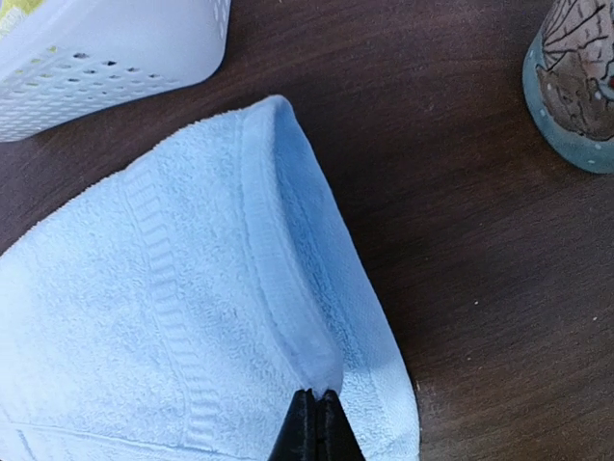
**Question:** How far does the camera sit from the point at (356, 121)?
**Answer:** around 134 millimetres

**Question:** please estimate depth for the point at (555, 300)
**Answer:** around 113 millimetres

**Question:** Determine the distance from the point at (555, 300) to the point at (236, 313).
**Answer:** around 138 millimetres

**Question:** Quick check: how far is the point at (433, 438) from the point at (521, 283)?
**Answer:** around 81 millimetres

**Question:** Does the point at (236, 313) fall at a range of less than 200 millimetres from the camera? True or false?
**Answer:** true

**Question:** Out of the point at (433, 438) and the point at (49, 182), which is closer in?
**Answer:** the point at (433, 438)

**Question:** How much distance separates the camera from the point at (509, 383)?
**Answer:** around 116 millimetres

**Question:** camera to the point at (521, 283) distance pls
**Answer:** around 117 millimetres

